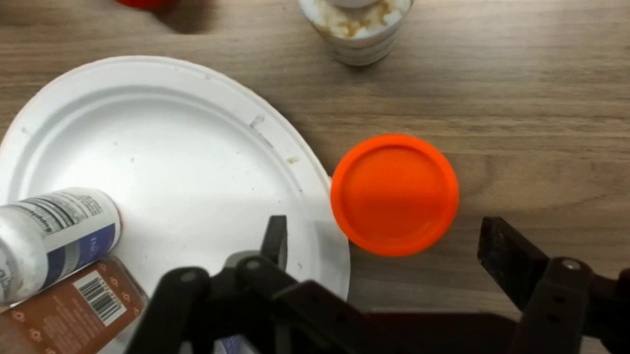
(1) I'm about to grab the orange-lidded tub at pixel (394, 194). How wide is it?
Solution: 51 millimeters
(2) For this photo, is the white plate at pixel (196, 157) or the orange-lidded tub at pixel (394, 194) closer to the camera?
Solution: the orange-lidded tub
